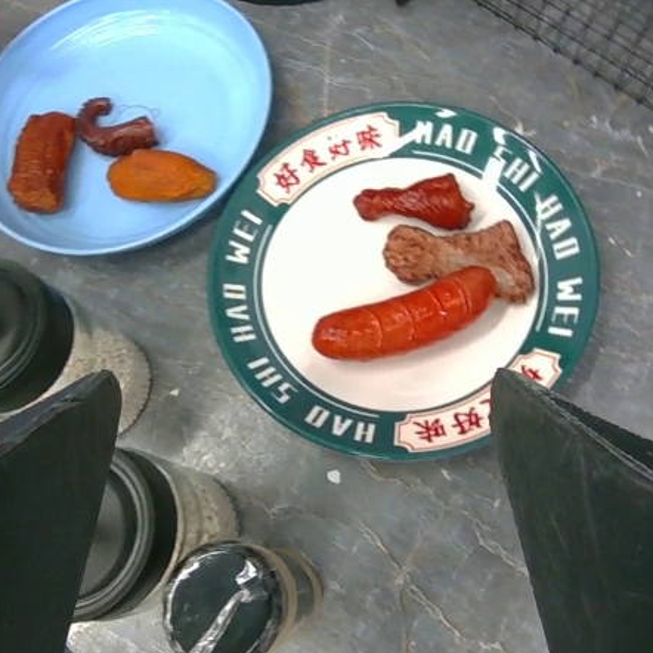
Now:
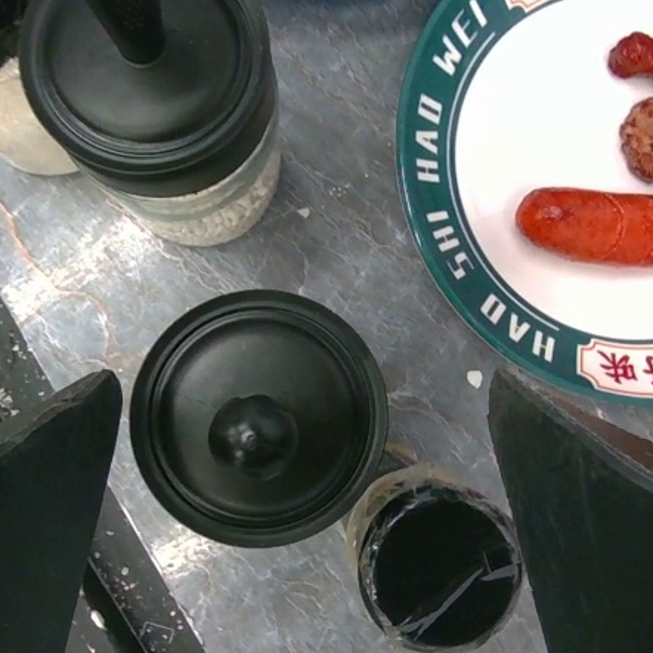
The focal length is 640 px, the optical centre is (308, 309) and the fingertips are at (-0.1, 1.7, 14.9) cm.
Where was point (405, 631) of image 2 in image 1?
out of view
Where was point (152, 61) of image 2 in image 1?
out of view
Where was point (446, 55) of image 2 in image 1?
[237, 252]
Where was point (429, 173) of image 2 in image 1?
[244, 335]
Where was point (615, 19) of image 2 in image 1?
[355, 185]
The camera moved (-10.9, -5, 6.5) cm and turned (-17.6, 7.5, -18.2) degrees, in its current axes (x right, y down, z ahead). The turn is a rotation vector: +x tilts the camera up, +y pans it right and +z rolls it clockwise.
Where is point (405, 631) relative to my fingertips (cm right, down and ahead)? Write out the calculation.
In image 1: out of view, so can't triangulate
Depth ≈ 15.1 cm
Right of the camera = (x − centre x) × depth / focal length = (405 − 308) × 15.1 / 640 = 2.3 cm
Down from the camera = (y − centre y) × depth / focal length = (631 − 309) × 15.1 / 640 = 7.6 cm
From the fingertips = (right, down, depth) − fingertips = (2.3, 7.6, 15.1) − (-0.1, 1.7, 14.9) = (2.4, 5.9, 0.2) cm
Between the fingers? no
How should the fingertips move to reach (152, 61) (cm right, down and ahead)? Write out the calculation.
In image 1: out of view, so can't triangulate
Depth ≈ 15.0 cm
Right of the camera = (x − centre x) × depth / focal length = (152 − 308) × 15.0 / 640 = -3.7 cm
Down from the camera = (y − centre y) × depth / focal length = (61 − 309) × 15.0 / 640 = -5.8 cm
From the fingertips = (right, down, depth) − fingertips = (-3.7, -5.8, 15.0) − (-0.1, 1.7, 14.9) = (-3.6, -7.5, 0.1) cm
Between the fingers? no
